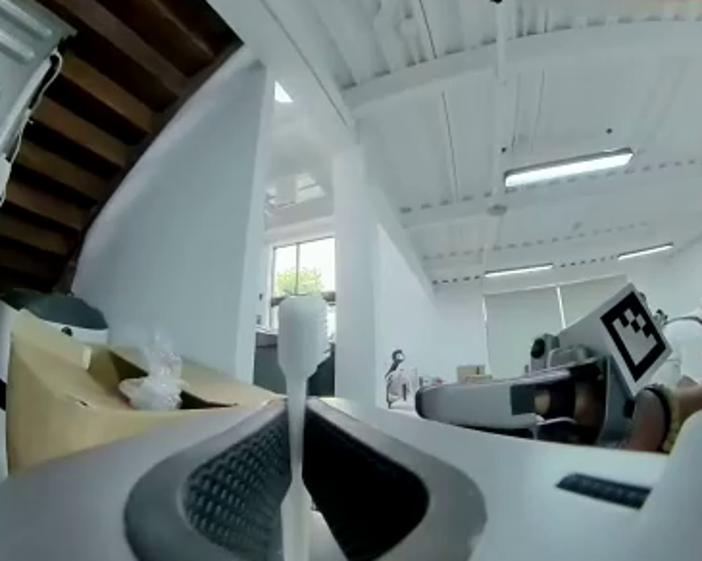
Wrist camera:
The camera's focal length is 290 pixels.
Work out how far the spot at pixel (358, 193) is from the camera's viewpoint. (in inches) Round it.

76

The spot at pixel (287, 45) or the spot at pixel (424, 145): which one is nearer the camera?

spot at pixel (287, 45)

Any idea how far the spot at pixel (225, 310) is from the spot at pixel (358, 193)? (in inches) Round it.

51

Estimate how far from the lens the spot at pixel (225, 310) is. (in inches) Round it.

38

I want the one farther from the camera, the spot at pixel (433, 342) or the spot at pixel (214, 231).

spot at pixel (433, 342)

